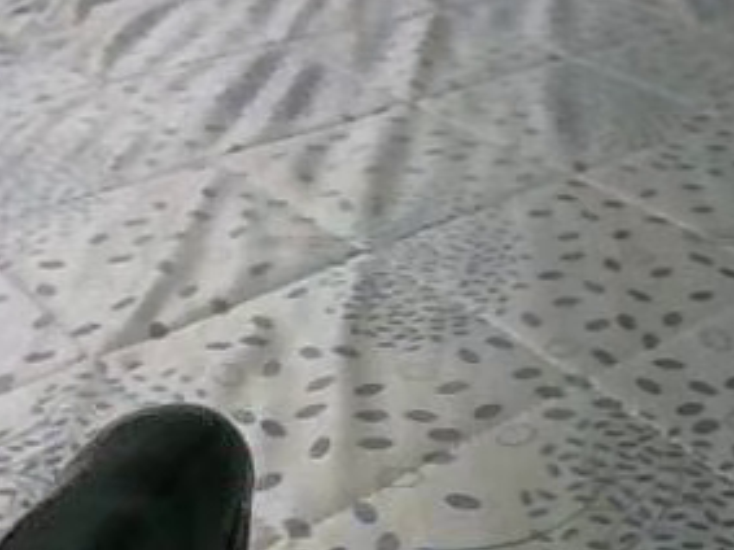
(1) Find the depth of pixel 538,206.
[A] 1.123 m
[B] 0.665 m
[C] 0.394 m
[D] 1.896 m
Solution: C
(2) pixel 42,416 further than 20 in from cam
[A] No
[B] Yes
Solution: A
